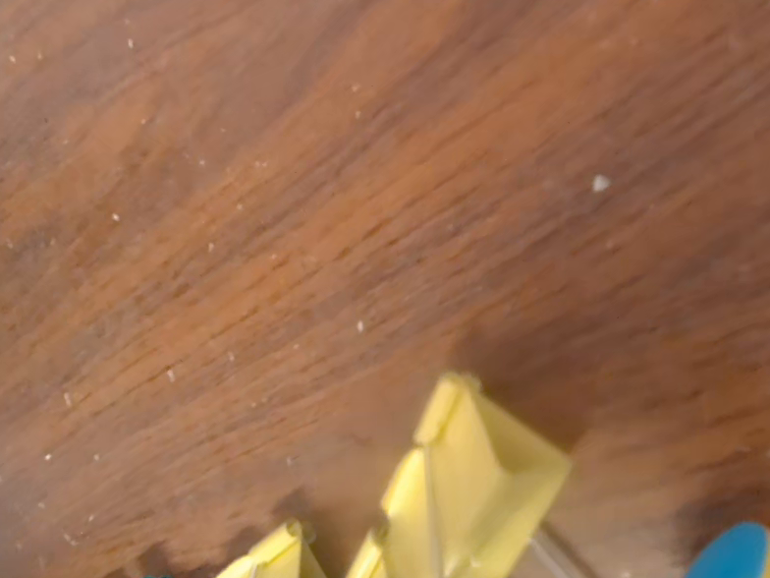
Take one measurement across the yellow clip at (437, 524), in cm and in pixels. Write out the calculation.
True span ≈ 2.9 cm
Edges: (384, 493), (512, 569)
Span in pixels = √((512 - 384)² + (569 - 493)²) = 149 px
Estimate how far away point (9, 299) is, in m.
0.193
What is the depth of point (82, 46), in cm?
17.2
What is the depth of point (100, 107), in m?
0.170
